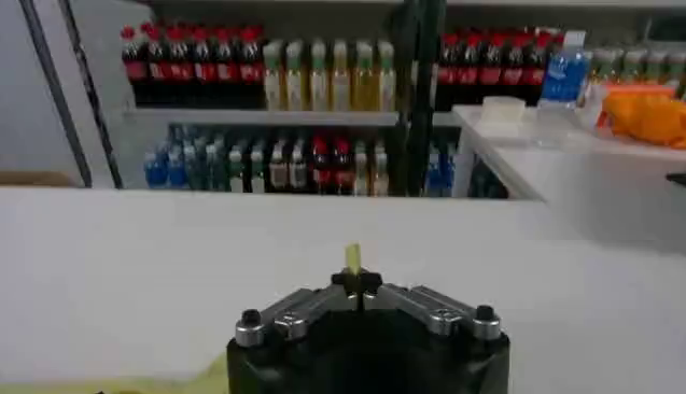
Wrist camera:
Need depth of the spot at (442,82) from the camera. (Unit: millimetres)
It's about 1113 mm away.

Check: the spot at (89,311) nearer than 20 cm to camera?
No.

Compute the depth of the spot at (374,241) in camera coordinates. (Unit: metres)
The camera is 0.394 m from the spot at (374,241).

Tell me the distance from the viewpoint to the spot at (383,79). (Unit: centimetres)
Close to 111.1 cm.

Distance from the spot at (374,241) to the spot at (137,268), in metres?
Roughly 0.241 m in a straight line.

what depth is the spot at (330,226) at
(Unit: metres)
Its depth is about 0.418 m.

